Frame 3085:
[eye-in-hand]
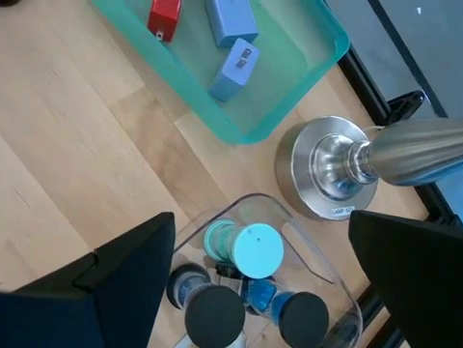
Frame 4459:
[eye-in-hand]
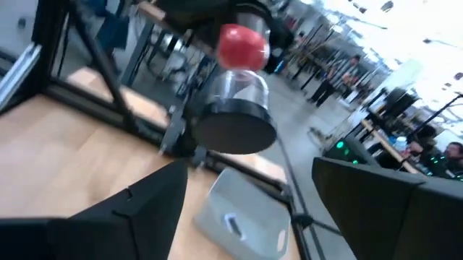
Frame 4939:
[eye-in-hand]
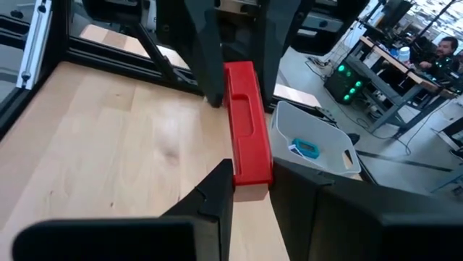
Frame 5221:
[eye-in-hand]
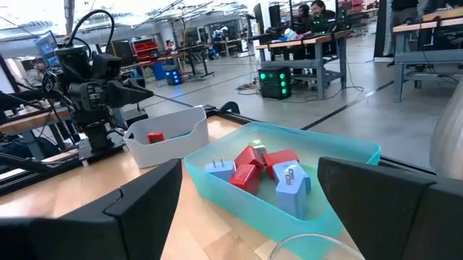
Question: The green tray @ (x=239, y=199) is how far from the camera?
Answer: approximately 308mm

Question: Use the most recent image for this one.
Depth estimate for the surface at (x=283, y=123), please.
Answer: approximately 2796mm

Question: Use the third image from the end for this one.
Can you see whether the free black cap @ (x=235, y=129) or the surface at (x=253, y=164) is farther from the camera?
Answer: the surface at (x=253, y=164)

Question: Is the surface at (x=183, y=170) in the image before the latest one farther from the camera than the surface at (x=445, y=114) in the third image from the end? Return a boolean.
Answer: false

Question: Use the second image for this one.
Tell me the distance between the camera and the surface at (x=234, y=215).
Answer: approximately 561mm

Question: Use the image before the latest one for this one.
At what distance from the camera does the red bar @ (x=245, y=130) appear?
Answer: approximately 100mm

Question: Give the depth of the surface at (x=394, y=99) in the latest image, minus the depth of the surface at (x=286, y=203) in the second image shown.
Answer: 2035mm

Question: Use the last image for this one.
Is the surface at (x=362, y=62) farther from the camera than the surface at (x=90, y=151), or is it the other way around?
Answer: the surface at (x=362, y=62)

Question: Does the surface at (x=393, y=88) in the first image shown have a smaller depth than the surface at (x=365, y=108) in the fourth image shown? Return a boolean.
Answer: true

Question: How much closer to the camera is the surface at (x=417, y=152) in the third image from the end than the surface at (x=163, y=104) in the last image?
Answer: 1723mm

